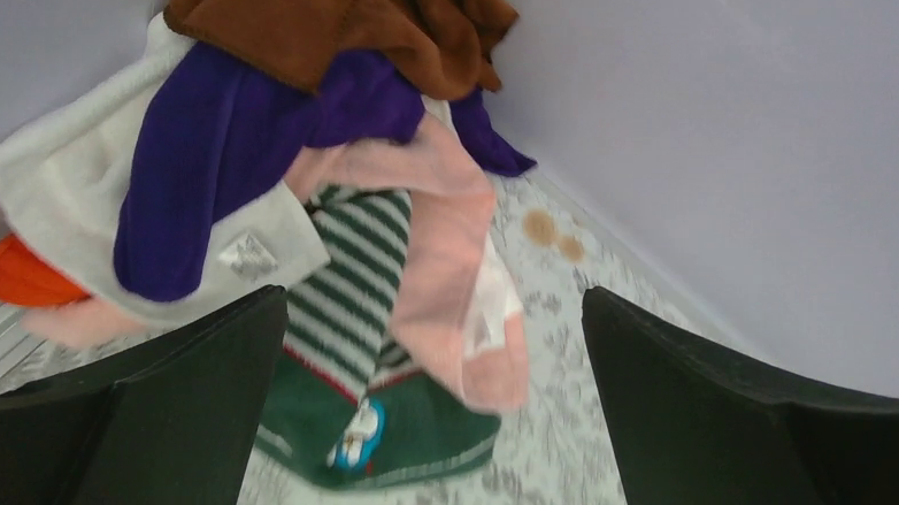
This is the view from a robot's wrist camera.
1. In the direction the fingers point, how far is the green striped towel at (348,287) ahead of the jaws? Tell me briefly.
Something like 102 mm.
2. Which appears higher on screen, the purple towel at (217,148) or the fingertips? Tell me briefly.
The purple towel at (217,148) is higher in the 2D image.
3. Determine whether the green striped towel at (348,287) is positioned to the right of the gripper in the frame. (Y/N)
N
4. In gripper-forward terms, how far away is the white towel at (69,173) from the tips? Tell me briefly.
115 mm in the pointing direction.
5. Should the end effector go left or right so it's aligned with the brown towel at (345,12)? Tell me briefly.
From what I can see, left.
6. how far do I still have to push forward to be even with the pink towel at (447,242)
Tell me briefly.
That'd be 179 mm.
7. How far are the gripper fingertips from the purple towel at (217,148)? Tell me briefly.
177 mm from the fingertips.
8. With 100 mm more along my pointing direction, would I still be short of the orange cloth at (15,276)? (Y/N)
N
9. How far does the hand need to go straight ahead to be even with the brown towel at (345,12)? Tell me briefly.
Roughly 236 mm ahead of the tips.
